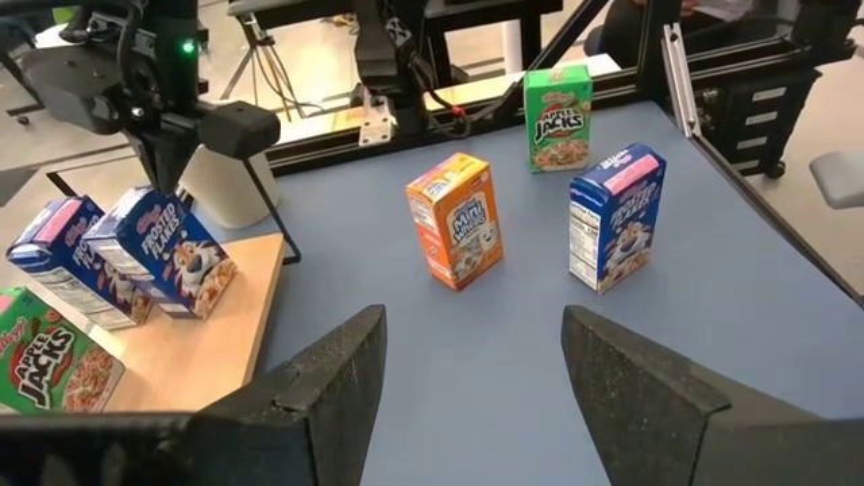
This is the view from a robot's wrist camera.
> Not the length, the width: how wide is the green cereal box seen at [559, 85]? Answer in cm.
about 7.3 centimetres
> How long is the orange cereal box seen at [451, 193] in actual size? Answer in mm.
about 125 millimetres
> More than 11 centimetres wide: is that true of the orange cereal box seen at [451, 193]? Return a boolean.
false
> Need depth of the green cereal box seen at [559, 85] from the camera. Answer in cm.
about 48.5 centimetres
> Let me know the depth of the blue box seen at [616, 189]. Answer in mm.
about 345 millimetres
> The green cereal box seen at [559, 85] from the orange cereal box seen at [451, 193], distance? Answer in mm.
about 205 millimetres
